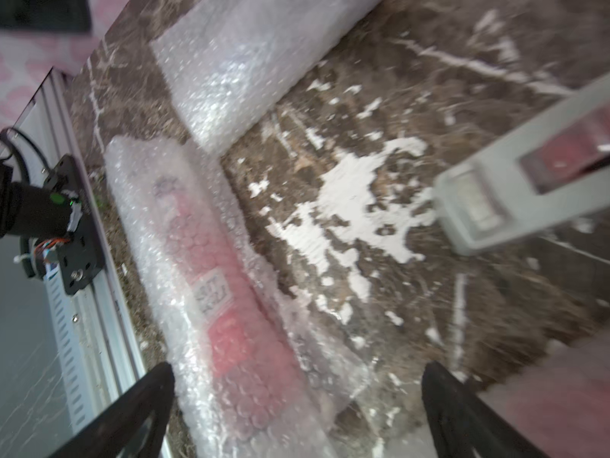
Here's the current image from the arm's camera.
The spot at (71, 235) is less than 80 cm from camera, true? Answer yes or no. yes
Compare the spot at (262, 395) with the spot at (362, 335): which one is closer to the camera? It's the spot at (262, 395).
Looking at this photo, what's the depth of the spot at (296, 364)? Around 20 cm.
